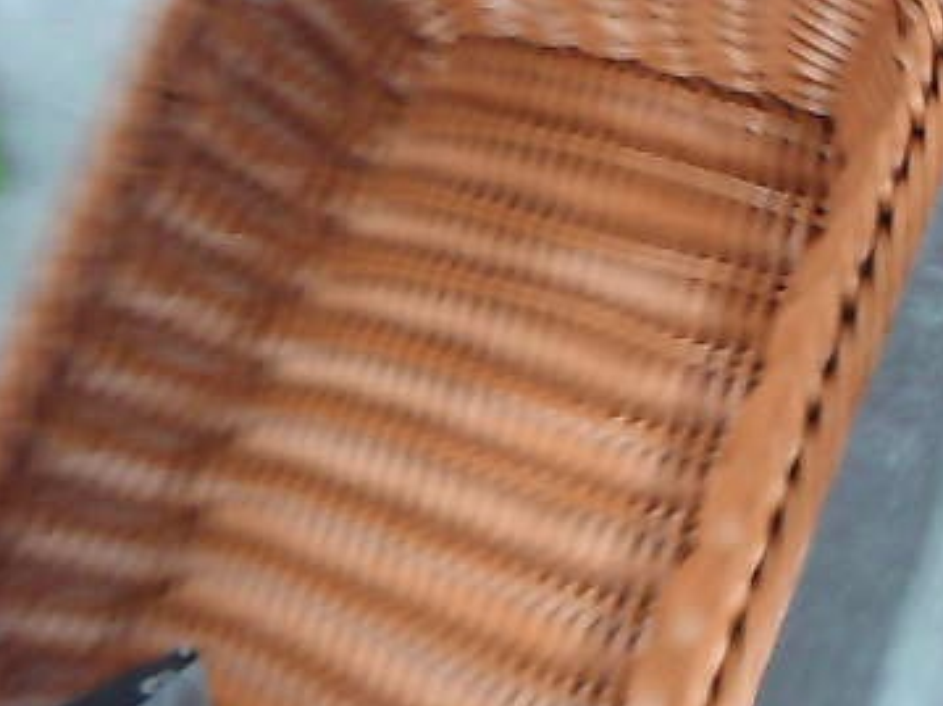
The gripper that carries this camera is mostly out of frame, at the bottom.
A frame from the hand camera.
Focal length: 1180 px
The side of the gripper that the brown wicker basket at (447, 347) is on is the left.
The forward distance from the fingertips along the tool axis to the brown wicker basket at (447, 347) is 180 mm.
